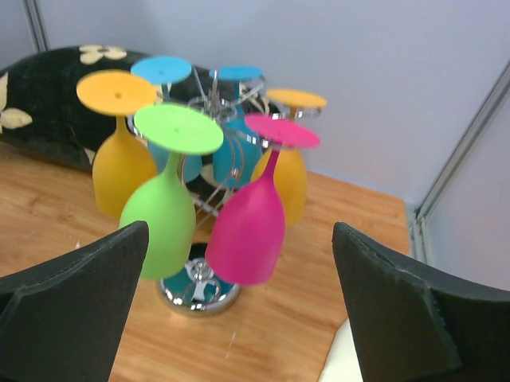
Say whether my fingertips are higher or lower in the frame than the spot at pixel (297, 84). Lower
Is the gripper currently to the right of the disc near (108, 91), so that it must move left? Yes
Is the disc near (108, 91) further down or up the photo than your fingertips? Up
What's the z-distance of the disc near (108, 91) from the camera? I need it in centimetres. 31.3 centimeters
